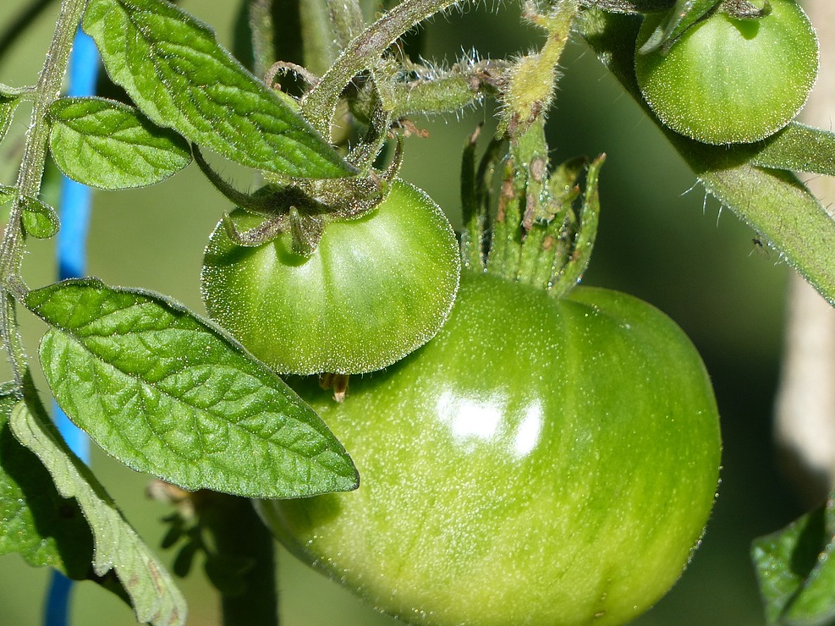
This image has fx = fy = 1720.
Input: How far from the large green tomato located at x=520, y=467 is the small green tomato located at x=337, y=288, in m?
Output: 0.041 m
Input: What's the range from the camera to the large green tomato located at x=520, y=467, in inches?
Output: 9.5 in
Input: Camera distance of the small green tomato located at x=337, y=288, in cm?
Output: 21.8 cm
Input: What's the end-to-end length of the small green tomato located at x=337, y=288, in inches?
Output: 1.3 in
